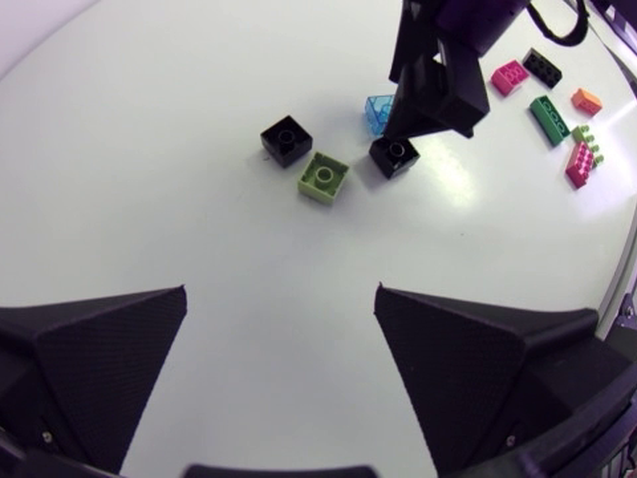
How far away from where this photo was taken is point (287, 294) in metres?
0.231

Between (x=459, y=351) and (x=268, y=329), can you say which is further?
(x=268, y=329)

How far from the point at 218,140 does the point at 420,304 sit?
9.36 inches

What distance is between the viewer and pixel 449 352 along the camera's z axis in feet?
0.228

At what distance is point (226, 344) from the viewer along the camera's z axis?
219mm

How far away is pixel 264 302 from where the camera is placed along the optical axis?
0.229m

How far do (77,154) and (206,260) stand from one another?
20.4 centimetres

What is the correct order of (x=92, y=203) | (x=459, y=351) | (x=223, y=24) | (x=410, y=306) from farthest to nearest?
(x=223, y=24) > (x=92, y=203) > (x=410, y=306) > (x=459, y=351)

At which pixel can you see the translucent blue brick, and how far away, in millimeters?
[376,112], 250 millimeters

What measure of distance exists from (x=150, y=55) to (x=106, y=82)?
2.62 inches

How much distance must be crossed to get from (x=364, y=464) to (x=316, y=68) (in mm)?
381

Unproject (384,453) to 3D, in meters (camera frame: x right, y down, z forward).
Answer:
(0.062, 0.182, 0.206)

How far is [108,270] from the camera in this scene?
0.728ft

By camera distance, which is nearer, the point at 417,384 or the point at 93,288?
the point at 417,384

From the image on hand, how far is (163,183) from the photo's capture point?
244mm

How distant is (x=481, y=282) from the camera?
244mm

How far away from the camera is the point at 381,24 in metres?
0.310

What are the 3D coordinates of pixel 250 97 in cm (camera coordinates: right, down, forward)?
(-6.5, -13.9, 26.9)
